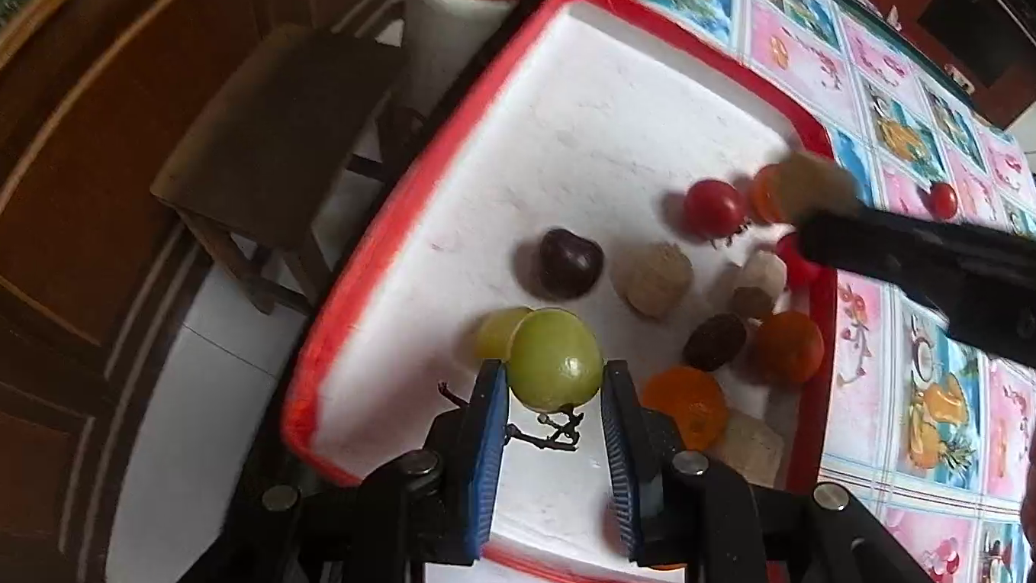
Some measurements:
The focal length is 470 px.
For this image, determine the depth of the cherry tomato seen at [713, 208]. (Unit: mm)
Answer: 217 millimeters
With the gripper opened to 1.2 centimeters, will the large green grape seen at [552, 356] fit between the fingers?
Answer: no
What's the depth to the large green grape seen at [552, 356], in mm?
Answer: 115 millimeters
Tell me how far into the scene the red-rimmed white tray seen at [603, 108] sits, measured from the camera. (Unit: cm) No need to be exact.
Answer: 25 centimeters
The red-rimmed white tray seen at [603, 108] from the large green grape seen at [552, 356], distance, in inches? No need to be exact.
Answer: 7 inches
